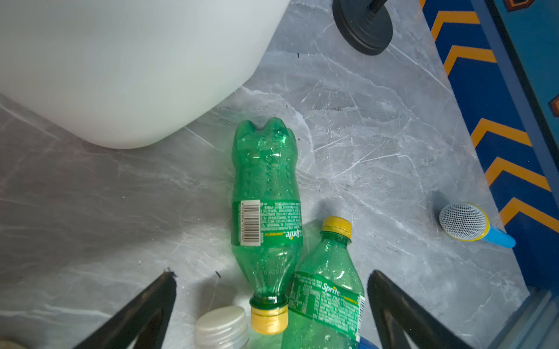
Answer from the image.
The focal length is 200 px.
**Question:** In a mirror-image copy of the picture, is the blue-handled microphone farther right than the green bottle at column 266, row 229?
**Answer:** no

**Question:** For an observer way out past the green bottle at column 266, row 229 and the blue-handled microphone, facing the camera, which would be the background object, the blue-handled microphone or the green bottle at column 266, row 229?
**Answer:** the green bottle

**Question:** If the photo were rotated 180 degrees, which side of the blue-handled microphone would the green bottle at column 266, row 229 be on, left or right?
**Answer:** right

